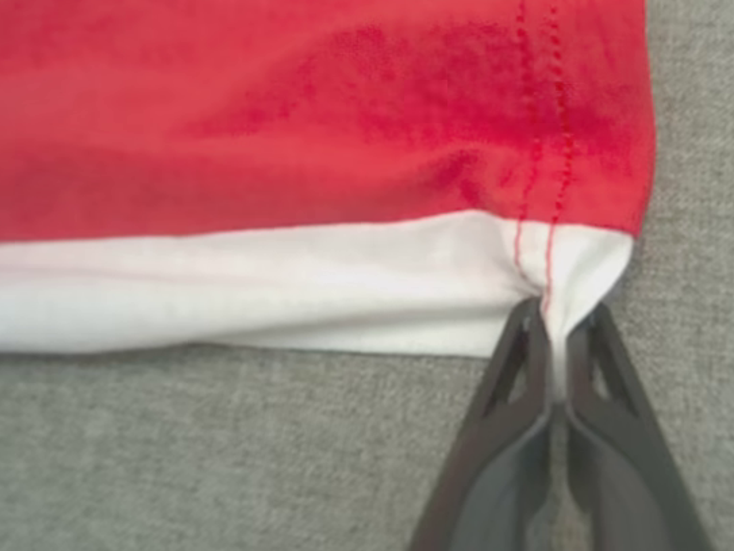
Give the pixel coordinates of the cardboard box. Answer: I can't tell, because I don't see any cardboard box.
